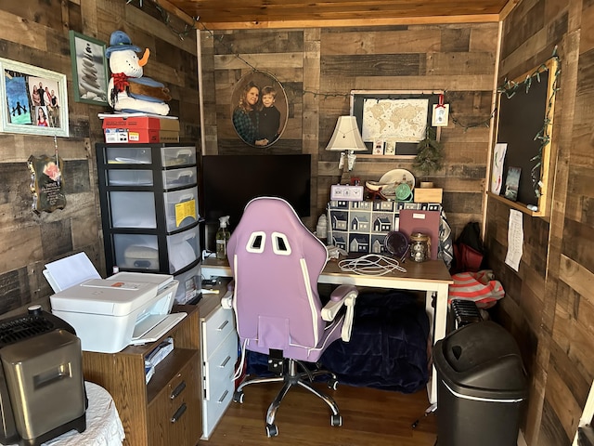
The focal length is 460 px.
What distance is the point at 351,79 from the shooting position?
3.08 metres

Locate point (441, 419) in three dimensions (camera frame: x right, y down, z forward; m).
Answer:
(0.61, 0.83, 1.93)

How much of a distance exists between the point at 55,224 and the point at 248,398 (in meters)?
1.47

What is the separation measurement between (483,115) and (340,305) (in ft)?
5.39

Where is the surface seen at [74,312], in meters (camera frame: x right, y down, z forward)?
(-0.78, 0.31, 1.61)

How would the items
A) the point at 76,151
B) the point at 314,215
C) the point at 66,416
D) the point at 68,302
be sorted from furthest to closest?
the point at 314,215, the point at 76,151, the point at 68,302, the point at 66,416

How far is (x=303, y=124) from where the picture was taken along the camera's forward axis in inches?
125

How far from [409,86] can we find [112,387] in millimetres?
2469

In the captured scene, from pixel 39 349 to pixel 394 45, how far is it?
2.69 meters

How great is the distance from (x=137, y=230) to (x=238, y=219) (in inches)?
34.0

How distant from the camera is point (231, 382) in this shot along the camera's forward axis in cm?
262

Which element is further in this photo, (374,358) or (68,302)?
(374,358)

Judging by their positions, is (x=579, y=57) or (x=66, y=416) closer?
(x=66, y=416)

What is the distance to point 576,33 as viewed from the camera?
1718 millimetres

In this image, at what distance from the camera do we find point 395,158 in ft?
10.2

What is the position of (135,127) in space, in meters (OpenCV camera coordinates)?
(-0.73, -0.43, 2.07)

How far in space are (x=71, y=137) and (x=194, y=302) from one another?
3.22ft

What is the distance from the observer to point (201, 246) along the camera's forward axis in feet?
9.77

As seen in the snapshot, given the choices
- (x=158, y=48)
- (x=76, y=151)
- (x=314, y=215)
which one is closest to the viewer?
(x=76, y=151)

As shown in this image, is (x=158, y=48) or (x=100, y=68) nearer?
(x=100, y=68)

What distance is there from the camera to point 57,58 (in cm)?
187

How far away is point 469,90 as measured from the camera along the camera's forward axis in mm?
2979

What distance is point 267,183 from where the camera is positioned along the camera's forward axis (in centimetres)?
291
